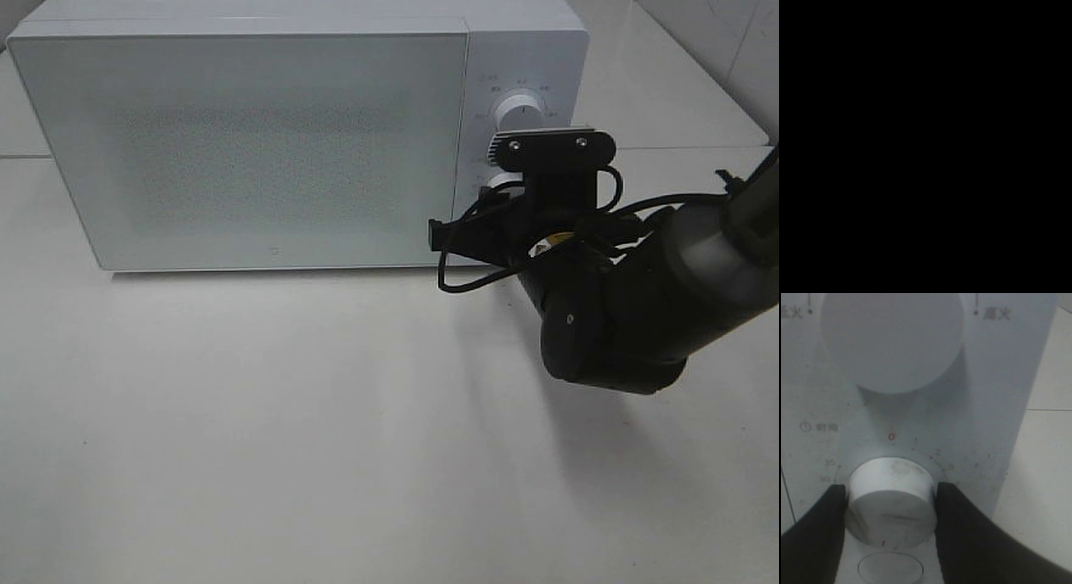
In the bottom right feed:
Q1. fingertips to the round button at (890, 571) under 3 cm?
A1. no

